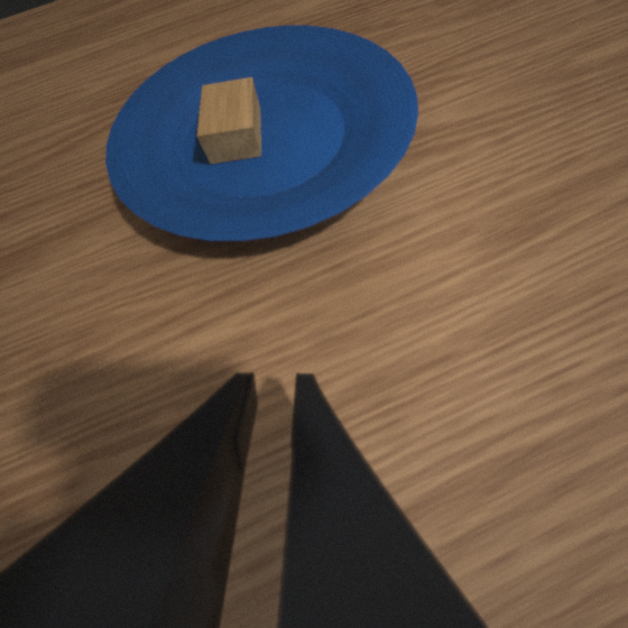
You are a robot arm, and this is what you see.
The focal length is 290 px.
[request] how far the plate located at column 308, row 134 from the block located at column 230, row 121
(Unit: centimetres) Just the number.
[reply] 3.7
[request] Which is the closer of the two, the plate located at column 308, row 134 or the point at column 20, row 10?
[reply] plate located at column 308, row 134
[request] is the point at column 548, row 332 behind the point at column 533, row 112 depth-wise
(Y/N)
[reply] N
